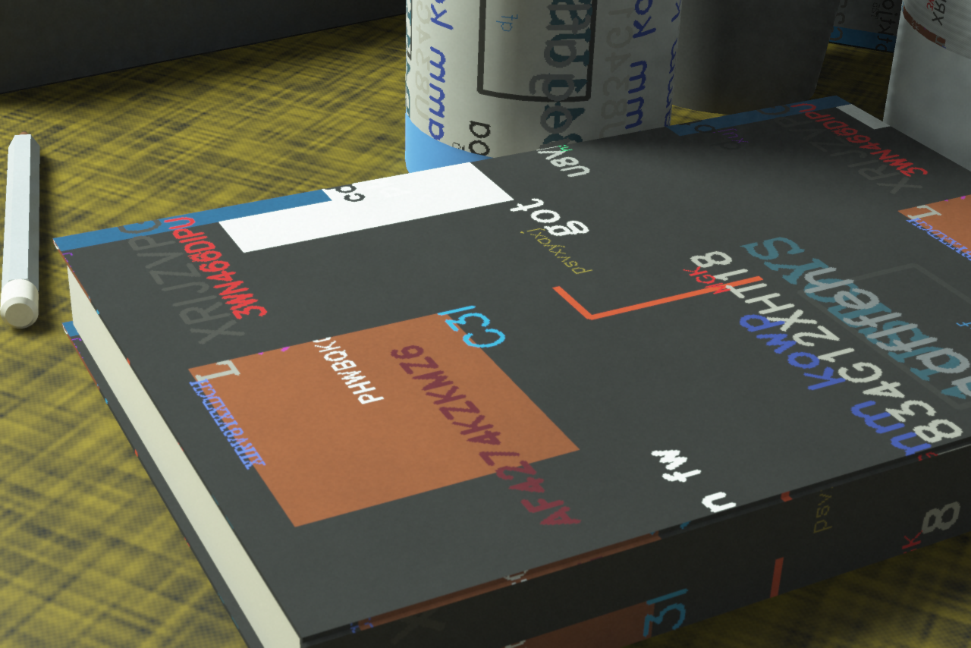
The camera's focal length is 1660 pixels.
(1) In this image, which is closer: the pencil at (21, 234) or the spot at pixel (474, 327)? Tell me briefly.
Solution: the spot at pixel (474, 327)
(2) Distance between the spot at pixel (881, 310) and the pencil at (21, 234) please
Answer in a sentence.
Solution: That's roughly 18.7 centimetres.
(3) Less than 66 centimetres from the camera: is that where the spot at pixel (653, 601) is?
Solution: yes
(4) Estimate depth: the spot at pixel (904, 60). Tell me briefly.
Solution: Around 41.6 centimetres.
(5) Please compute the straight-line distance between the spot at pixel (159, 206) and the spot at pixel (789, 423). Tell me briefly.
Solution: Just about 17.9 centimetres.
